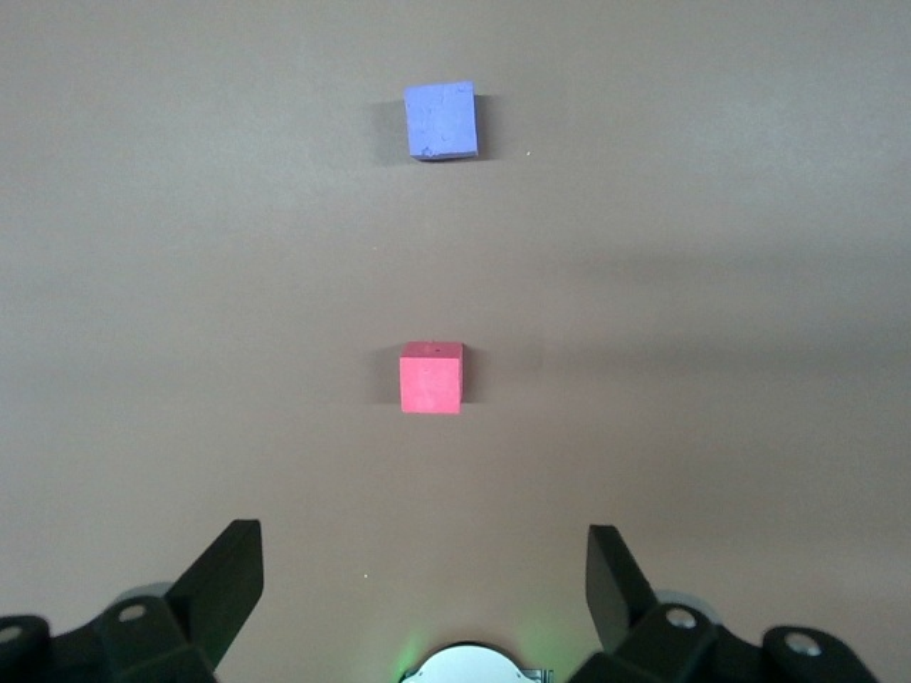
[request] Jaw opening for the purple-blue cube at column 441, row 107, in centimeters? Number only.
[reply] 5.9
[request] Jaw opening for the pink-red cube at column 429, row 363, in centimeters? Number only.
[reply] 6.2
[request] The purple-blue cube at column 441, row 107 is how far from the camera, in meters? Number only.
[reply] 0.485
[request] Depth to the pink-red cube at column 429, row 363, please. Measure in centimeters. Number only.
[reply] 54.7
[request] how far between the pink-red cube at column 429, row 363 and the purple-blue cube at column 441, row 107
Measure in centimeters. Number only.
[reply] 23.7
